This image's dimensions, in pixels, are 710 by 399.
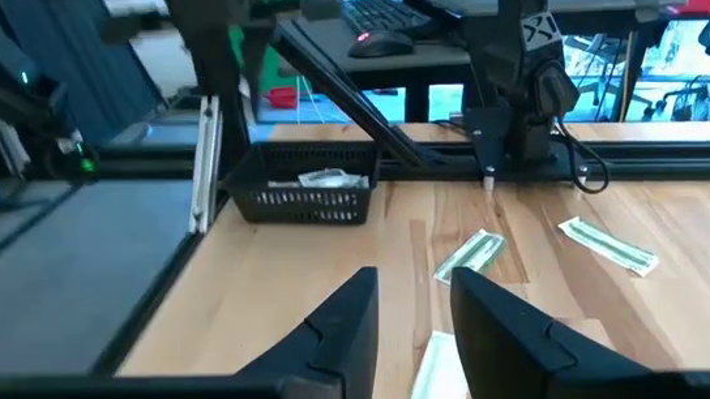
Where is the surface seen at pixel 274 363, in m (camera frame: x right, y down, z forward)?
(-0.011, 0.023, 0.060)

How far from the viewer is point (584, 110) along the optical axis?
2.825m

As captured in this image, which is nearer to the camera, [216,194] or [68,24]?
[216,194]

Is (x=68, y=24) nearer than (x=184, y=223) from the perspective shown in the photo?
No

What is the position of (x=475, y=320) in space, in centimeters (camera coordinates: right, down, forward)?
(2.4, 2.4, 8.2)

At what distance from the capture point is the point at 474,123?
604 mm

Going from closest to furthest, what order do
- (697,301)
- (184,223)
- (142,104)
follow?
(697,301) → (184,223) → (142,104)

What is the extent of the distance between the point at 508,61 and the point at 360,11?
71.1 cm

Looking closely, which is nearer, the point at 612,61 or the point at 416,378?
the point at 416,378

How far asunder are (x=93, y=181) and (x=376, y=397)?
0.514 meters

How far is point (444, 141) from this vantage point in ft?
1.858

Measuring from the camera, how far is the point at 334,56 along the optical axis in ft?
2.650

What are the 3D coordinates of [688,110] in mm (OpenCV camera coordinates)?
(2094, -563, 2526)

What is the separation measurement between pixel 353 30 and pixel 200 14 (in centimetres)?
67.1

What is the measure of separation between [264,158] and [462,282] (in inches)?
17.87

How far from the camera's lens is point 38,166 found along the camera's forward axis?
0.557 meters

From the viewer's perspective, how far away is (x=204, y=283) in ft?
1.260

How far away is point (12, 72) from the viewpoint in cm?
52.5

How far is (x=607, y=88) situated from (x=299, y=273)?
2.931 m

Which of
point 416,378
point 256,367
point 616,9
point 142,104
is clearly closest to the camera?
point 256,367

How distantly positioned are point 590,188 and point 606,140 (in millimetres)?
144

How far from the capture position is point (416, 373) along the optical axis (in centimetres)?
29.1

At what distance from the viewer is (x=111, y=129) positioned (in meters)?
2.681
